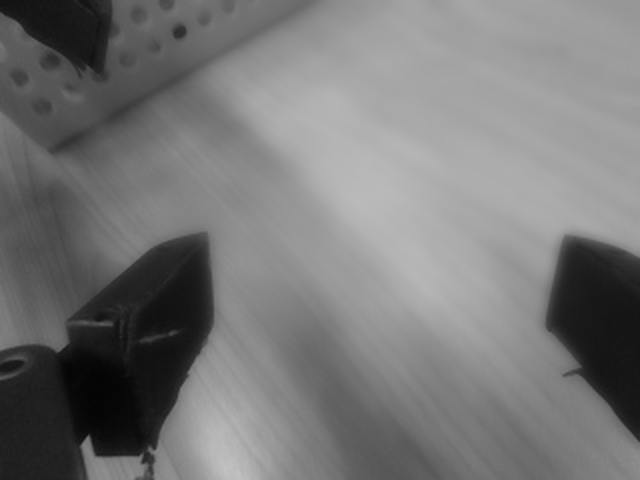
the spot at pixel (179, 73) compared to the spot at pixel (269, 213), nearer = the spot at pixel (269, 213)
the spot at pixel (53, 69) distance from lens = 0.20 metres
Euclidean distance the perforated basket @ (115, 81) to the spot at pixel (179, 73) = 0.03 metres
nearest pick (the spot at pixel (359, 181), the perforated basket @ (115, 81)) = the spot at pixel (359, 181)
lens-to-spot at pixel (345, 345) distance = 0.14 metres
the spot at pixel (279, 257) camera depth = 0.16 metres
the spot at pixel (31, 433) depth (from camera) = 0.05 metres
